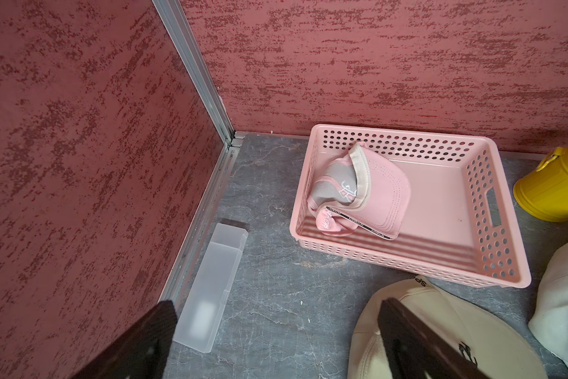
To bring the tool in line with the pink baseball cap at (375,211), nudge it right.
The arm's lateral step to align the jaws with the tan baseball cap at (480,337) is 301mm right.
In the wrist camera image, the vertical offset of the tan baseball cap at (480,337) from the gripper's pointing line is 237mm down.
The along-axis distance from the fingertips to the pink baseball cap at (375,211) works out to 297mm.
